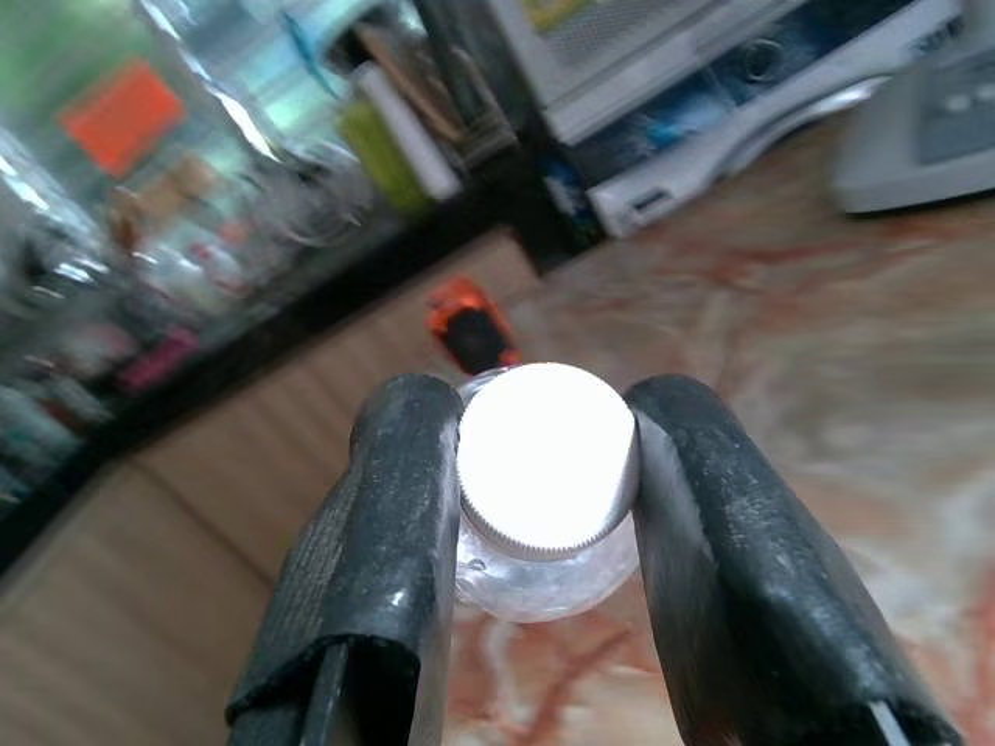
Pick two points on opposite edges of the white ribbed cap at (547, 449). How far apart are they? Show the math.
Real span: about 2.9 cm
Opposite edges: (547, 364), (547, 557)
Apparent span = 557 - 364 = 193 px
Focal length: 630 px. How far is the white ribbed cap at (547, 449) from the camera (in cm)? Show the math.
Distance = focal length * real span / apparent span = 630 * 2.9 / 193 = 9.5 cm
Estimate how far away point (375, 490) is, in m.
0.07
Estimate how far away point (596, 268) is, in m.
0.74
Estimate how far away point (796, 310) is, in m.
0.45
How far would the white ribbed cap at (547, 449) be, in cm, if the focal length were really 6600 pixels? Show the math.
Distance = focal length * real span / apparent span = 6600 * 2.9 / 193 = 99.2 cm
